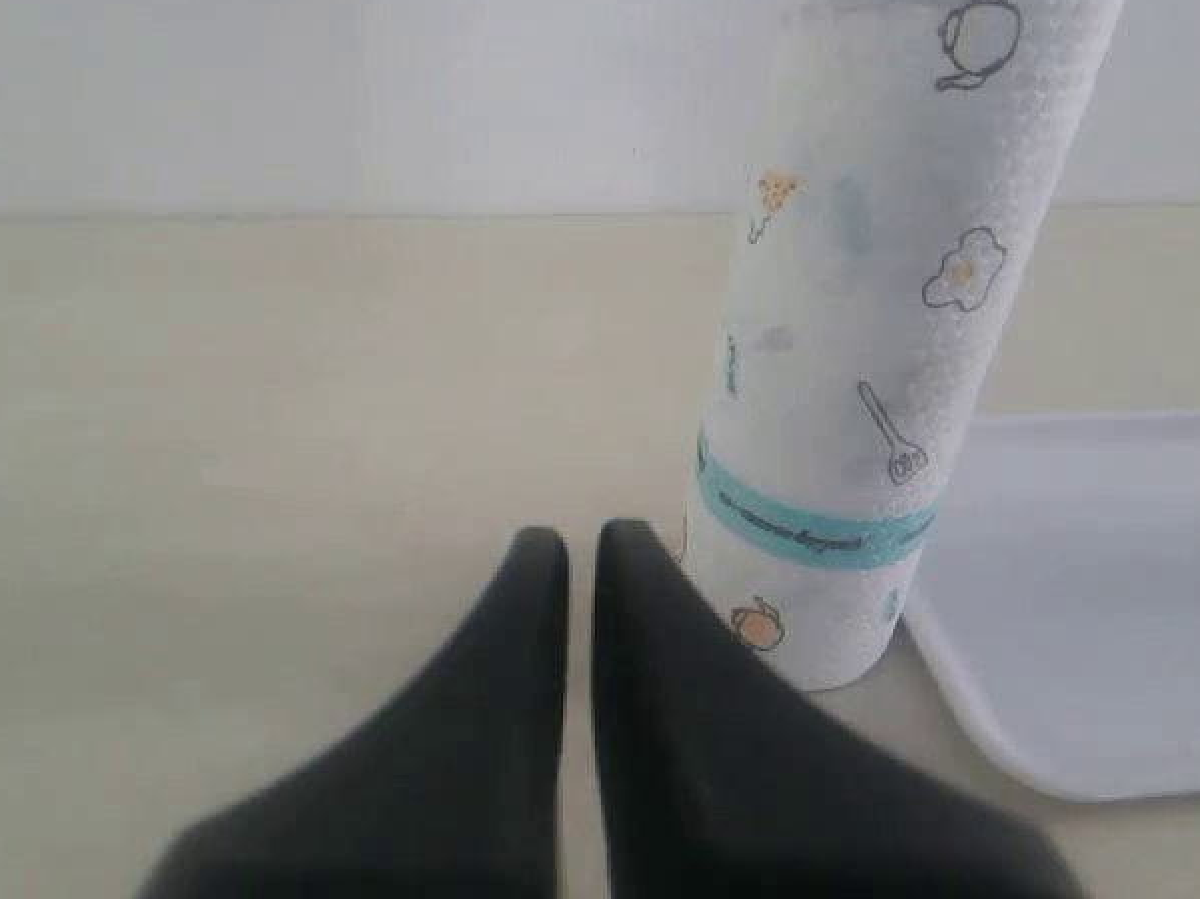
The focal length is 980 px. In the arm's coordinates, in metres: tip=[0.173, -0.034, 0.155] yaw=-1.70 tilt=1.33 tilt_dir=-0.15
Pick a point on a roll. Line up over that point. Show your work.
Roll: at (886, 323)
Spot straight below the gripper: below the image
Gap right in the image ≈ 0.081 m
Gap up in the image ≈ 0.142 m
Image right, in the arm's axes = (cos(yaw), sin(yaw)) = (cos(-1.70), sin(-1.70)) = (-0.129, -0.992)
Image up, in the arm's axes = (-sin(yaw), cos(yaw)) = (0.992, -0.129)
Move = gap right * image right + gap up * image up = 0.081 * (-0.129, -0.992) + 0.142 * (0.992, -0.129) = (0.130, -0.099) m
New position = tip + move = (0.173, -0.034) + (0.130, -0.099) = (0.303, -0.133) m
Length of the move = sqrt(0.130^2 + (-0.099)^2) = 0.163 m
Lined up before moving (within 0.02 m)? 0.163 >= 0.02, so no
